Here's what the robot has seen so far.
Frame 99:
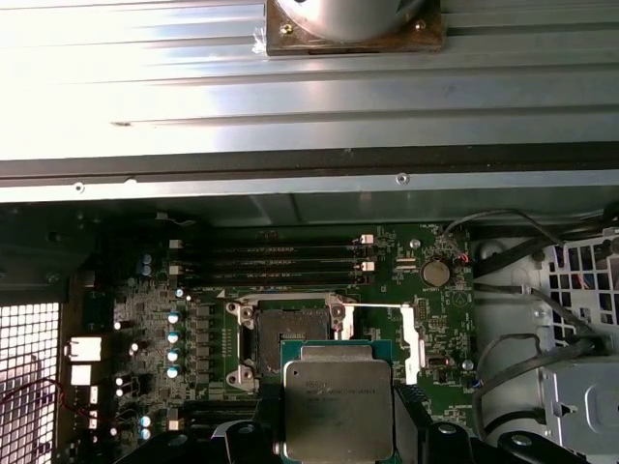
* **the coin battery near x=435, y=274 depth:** 29.6 centimetres.
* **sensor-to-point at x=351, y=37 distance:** 33.2 centimetres.
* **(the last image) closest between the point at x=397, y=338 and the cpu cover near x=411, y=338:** The cpu cover near x=411, y=338.
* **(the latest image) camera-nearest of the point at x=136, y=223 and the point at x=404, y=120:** The point at x=136, y=223.
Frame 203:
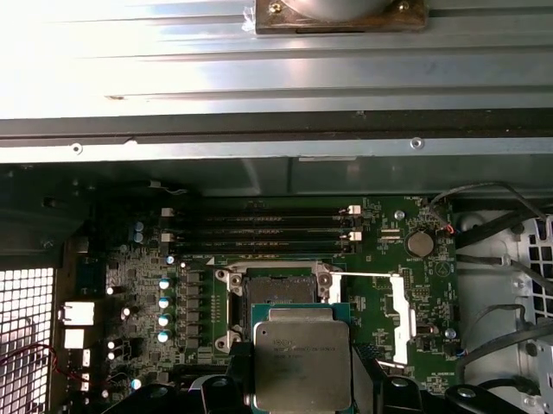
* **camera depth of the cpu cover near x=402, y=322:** 22.3 centimetres.
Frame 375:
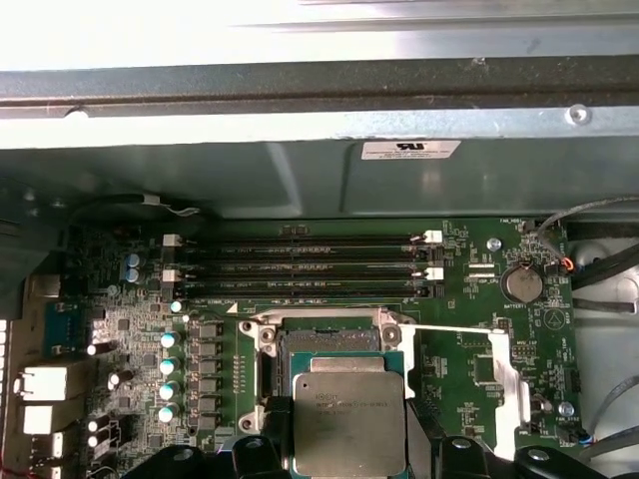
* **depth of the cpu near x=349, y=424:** 14.4 centimetres.
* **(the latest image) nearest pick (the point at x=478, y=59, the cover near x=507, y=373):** The point at x=478, y=59.
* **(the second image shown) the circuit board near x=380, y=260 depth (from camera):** 27.7 centimetres.
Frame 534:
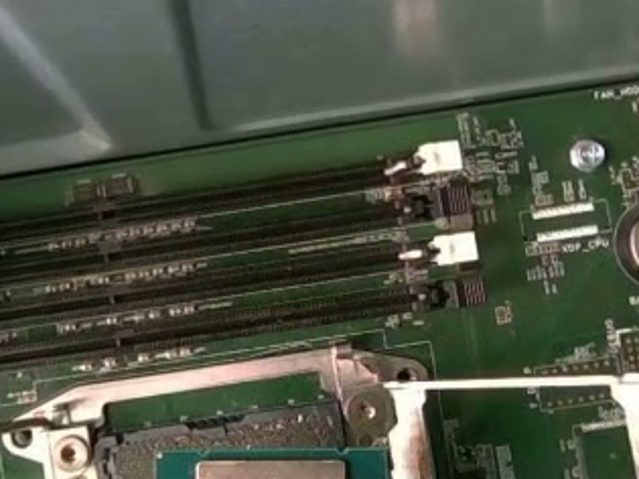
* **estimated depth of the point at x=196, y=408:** 19.1 centimetres.
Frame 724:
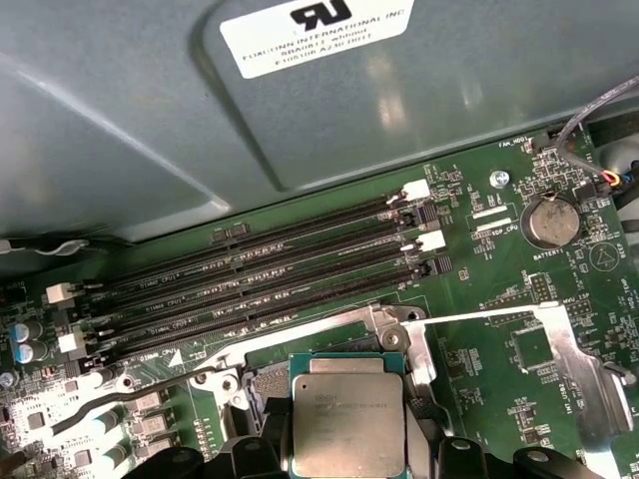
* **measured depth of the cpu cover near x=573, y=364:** 16.2 centimetres.
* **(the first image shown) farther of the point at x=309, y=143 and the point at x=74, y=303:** The point at x=309, y=143.
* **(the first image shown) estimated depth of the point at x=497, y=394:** 30.1 centimetres.
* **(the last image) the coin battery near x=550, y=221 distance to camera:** 16.1 centimetres.
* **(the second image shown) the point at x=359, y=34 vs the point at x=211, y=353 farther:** The point at x=359, y=34.
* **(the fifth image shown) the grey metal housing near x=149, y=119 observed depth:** 7.7 centimetres.
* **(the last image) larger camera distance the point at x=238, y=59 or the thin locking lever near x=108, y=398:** The thin locking lever near x=108, y=398.
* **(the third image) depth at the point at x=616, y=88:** 8.8 centimetres.
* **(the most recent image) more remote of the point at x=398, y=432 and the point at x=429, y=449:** The point at x=398, y=432.
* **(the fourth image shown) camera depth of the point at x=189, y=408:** 19.1 centimetres.
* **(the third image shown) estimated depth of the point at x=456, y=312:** 23.0 centimetres.
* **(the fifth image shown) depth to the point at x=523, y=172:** 16.9 centimetres.
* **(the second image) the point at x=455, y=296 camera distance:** 27.2 centimetres.
